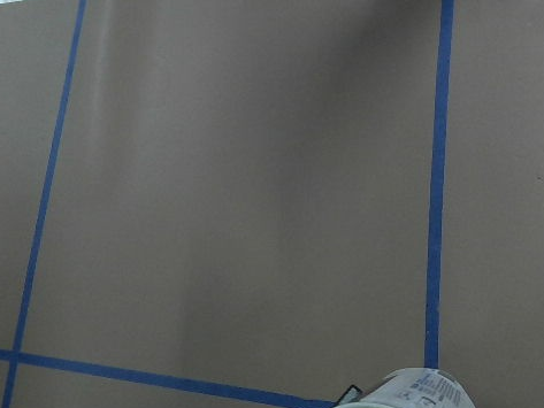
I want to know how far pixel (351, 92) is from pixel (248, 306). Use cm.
about 20.4 centimetres
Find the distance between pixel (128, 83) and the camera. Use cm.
about 55.8 centimetres
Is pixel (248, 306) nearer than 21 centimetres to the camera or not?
no
